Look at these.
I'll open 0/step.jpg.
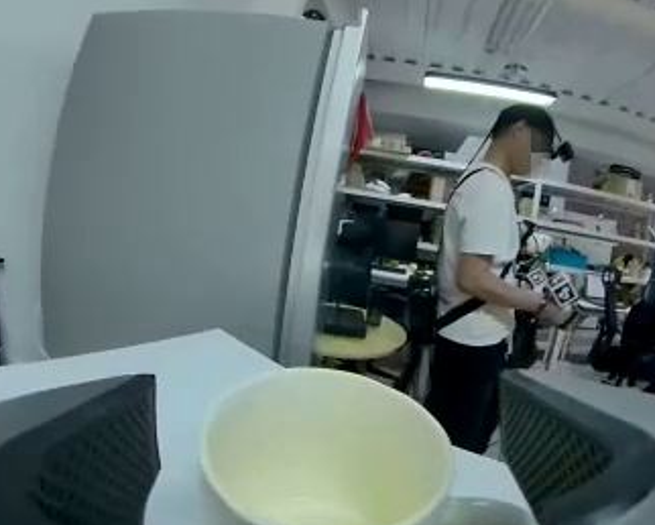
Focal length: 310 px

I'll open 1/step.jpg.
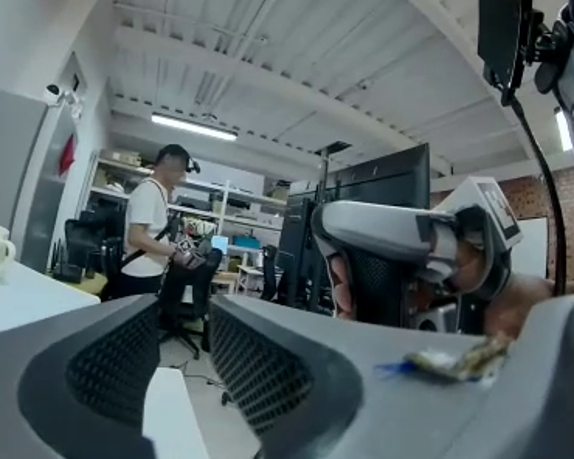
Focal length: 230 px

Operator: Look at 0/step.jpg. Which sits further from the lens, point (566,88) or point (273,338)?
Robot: point (566,88)
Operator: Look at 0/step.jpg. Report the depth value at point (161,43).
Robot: around 17.3 in
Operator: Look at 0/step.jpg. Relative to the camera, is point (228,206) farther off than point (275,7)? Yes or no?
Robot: no
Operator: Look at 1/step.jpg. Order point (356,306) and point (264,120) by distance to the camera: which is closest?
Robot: point (356,306)
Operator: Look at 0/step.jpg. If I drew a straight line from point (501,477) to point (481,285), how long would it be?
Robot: around 29.7 in
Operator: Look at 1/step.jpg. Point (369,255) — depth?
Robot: around 7.2 in
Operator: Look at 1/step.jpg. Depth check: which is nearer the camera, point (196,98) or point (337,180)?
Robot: point (337,180)
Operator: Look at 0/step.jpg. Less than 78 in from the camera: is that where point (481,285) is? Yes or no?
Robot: yes
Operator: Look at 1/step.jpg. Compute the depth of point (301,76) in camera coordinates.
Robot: around 92.2 in
